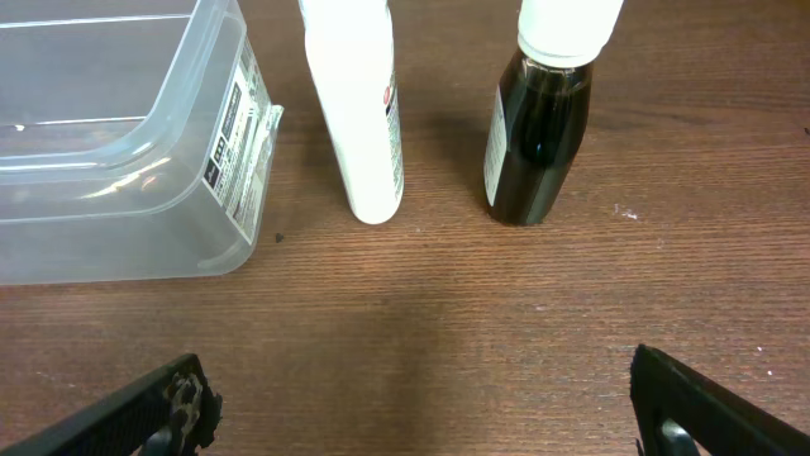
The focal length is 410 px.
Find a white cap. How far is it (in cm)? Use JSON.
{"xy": [566, 25], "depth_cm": 12.6}
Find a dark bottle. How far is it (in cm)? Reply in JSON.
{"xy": [544, 88], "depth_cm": 14.5}
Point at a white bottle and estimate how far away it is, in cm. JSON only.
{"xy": [349, 31], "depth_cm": 12.8}
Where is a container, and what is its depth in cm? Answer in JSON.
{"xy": [142, 198], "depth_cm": 13.5}
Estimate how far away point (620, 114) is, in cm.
24.5
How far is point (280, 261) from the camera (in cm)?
21.0
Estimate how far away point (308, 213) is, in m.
0.223
